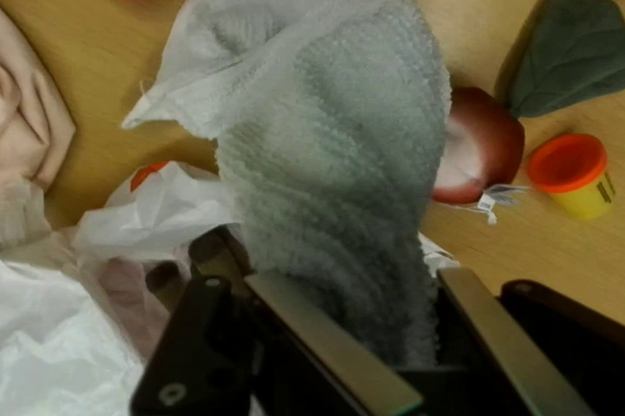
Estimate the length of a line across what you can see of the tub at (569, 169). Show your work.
Actual size ≈ 6.4 cm
Edges: (561, 134), (578, 216)
Size in the image = √((578 - 561)² + (216 - 134)²) = 84 px
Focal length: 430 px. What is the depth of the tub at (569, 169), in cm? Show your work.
Distance from the camera = focal length · actual size / size in the image = 430 · 6.4 / 84 = 32.8 cm
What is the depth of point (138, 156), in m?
0.36
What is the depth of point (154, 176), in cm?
32.0
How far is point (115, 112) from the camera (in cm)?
33.6
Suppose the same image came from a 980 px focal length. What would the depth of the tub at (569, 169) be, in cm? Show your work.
Distance from the camera = focal length · actual size / size in the image = 980 · 6.4 / 84 = 74.7 cm
